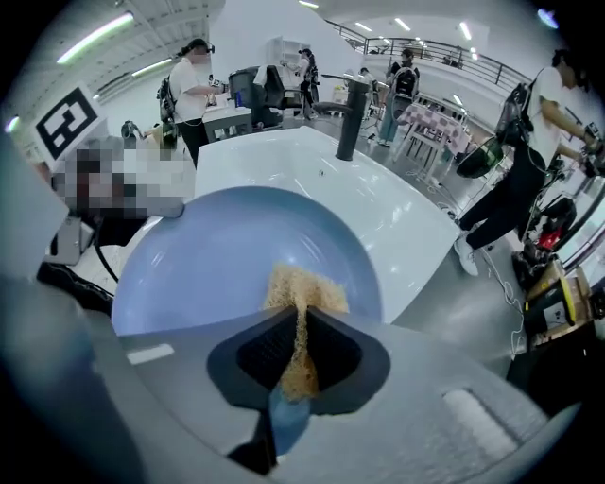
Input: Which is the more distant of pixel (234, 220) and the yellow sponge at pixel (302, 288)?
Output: pixel (234, 220)
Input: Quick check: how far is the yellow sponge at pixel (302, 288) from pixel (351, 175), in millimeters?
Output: 267 millimeters
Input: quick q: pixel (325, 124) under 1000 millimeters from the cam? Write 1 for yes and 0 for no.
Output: 0
